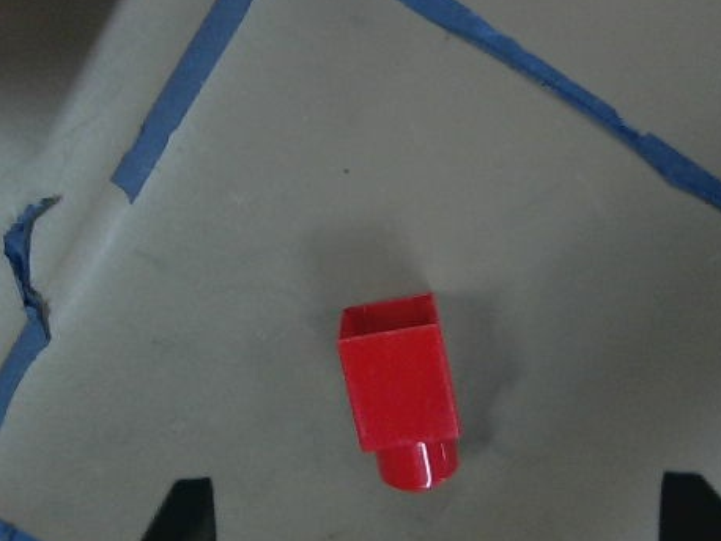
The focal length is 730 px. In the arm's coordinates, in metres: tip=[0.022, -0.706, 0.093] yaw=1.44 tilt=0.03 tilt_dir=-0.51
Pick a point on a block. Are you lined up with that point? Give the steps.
Block: pixel (399, 389)
Where the gripper would land: (422, 395)
Gap right in the picture: about -0.006 m
Gap up in the picture: about 0.002 m
Picture right, in the arm's axes = (cos(yaw), sin(yaw)) = (cos(1.44), sin(1.44)) = (0.130, 0.991)
Picture up, in the arm's axes = (-sin(yaw), cos(yaw)) = (-0.991, 0.130)
Move = gap right * picture right + gap up * picture up = -0.006 * (0.130, 0.991) + 0.002 * (-0.991, 0.130) = (-0.003, -0.006) m
Goal = tip + move = (0.022, -0.706) + (-0.003, -0.006) = (0.019, -0.712) m
Length of the move = sqrt((-0.003)^2 + (-0.006)^2) = 0.007 m
Lined up (within 0.02 m)? 0.007 < 0.02, so yes
